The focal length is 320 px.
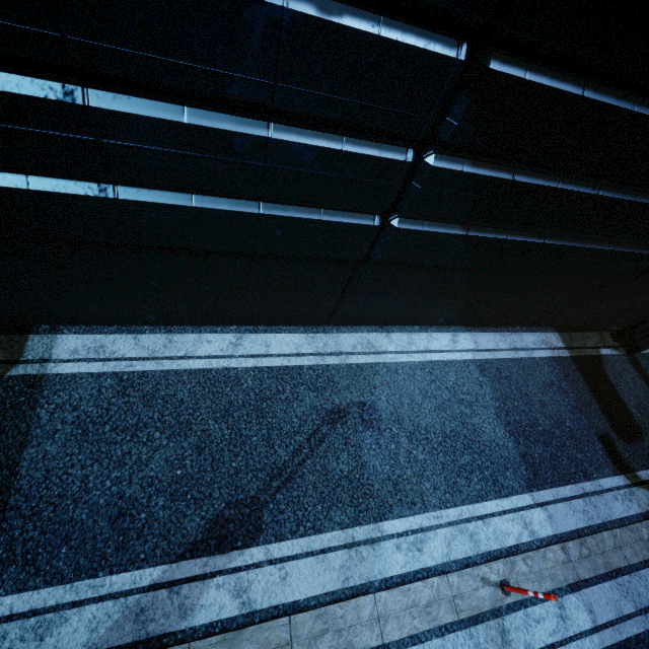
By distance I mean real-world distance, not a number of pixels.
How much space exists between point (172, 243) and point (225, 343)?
250 centimetres

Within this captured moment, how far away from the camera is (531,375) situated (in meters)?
7.77

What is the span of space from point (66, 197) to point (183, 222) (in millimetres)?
1105

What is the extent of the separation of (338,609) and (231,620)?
4.71ft

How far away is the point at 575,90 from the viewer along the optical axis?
3.20 metres

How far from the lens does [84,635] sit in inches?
150

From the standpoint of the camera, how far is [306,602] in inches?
177

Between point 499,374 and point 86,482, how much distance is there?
8033 mm

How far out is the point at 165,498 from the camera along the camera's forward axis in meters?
4.68

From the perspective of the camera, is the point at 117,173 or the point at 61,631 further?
the point at 61,631

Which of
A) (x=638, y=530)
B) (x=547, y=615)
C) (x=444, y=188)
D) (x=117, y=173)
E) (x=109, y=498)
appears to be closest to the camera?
(x=117, y=173)

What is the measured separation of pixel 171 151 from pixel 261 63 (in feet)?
3.80

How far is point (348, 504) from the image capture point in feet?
17.3

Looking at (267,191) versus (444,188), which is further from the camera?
(444,188)

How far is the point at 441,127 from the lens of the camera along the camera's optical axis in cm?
339

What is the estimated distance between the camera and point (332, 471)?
547 cm

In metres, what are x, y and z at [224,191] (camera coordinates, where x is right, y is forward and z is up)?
(-1.09, 3.55, 1.46)

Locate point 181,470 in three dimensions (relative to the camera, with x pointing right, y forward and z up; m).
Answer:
(-2.17, 4.91, -2.20)

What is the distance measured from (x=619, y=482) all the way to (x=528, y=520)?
2.68 meters

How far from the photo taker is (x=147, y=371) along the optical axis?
5527 mm

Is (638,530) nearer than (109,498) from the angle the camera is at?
No

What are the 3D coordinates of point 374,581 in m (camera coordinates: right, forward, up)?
(0.75, 4.84, -3.84)

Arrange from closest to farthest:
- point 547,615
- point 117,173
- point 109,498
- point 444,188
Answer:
point 117,173 → point 444,188 → point 109,498 → point 547,615
